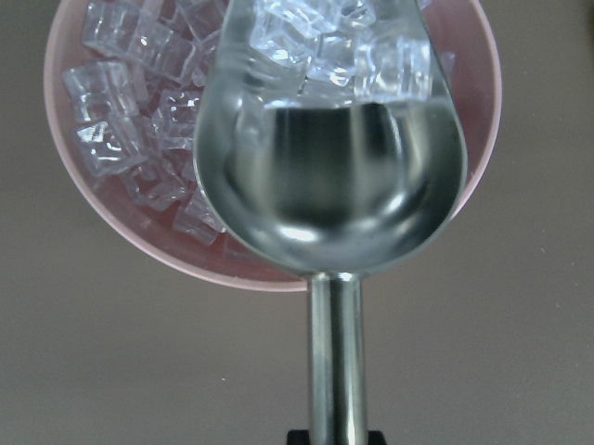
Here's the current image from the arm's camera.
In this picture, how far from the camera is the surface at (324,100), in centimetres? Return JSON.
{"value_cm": 15.3}
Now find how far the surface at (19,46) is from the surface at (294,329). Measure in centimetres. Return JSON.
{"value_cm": 25.6}
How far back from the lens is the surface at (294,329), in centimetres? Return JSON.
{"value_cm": 25.3}
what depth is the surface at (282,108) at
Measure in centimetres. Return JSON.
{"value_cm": 15.3}
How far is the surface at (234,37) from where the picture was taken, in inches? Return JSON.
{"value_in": 6.5}
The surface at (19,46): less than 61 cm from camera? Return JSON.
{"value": true}
